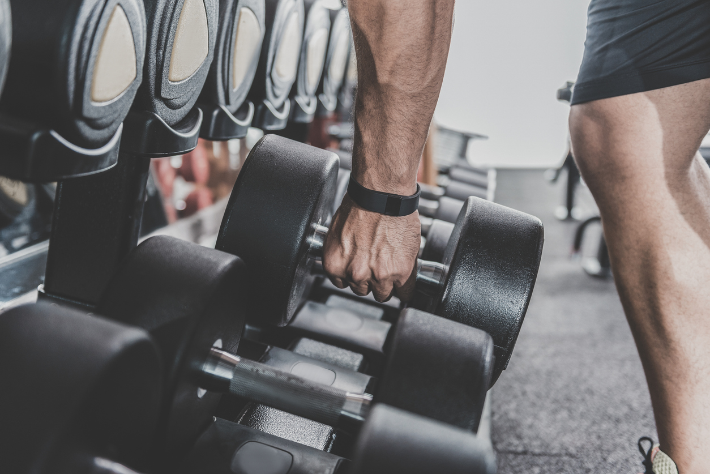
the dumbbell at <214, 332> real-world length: 12.5 inches
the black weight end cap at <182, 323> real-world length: 6.9 inches
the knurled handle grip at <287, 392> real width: 1.2 inches
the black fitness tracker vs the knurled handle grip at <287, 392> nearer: the knurled handle grip
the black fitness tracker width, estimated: 0.9 inches
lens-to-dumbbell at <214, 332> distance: 24.3 inches
